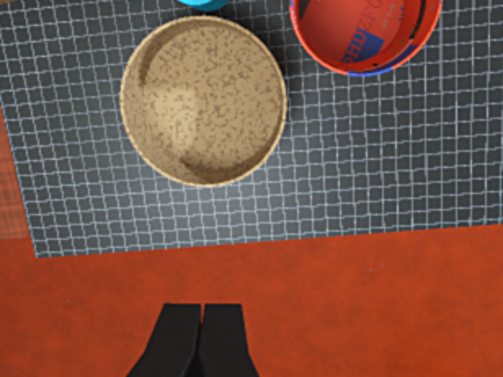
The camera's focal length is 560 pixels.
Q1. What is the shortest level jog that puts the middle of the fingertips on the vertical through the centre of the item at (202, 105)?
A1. around 5.2 centimetres

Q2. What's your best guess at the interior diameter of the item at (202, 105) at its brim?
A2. around 9.9 centimetres

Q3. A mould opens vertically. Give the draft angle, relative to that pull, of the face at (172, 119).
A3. around 90°

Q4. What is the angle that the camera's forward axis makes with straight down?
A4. around 14°

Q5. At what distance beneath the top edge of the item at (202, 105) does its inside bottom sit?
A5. around 3.8 centimetres

